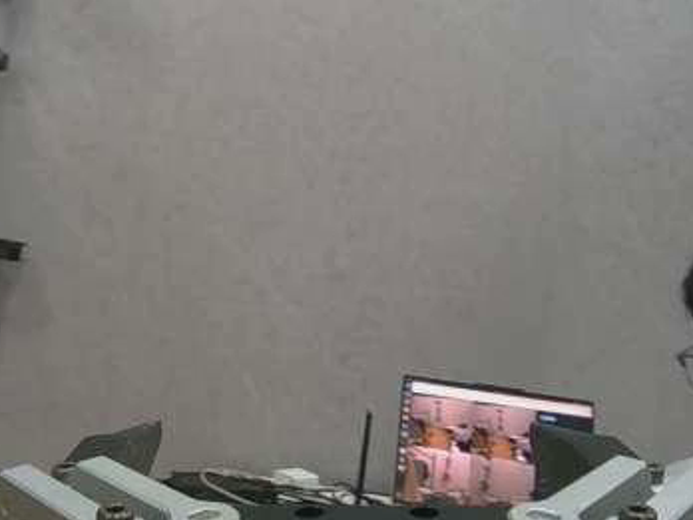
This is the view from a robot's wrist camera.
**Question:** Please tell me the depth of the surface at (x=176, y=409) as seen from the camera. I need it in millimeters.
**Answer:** 1531 mm

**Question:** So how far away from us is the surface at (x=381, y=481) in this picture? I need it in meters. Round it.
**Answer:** 1.54 m

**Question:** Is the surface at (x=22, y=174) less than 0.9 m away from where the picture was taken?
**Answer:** No

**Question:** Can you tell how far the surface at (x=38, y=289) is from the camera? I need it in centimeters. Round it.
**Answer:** 153 cm

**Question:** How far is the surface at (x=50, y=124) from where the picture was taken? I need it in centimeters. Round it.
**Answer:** 153 cm

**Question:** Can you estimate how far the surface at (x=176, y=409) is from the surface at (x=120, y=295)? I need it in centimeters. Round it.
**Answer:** 25 cm

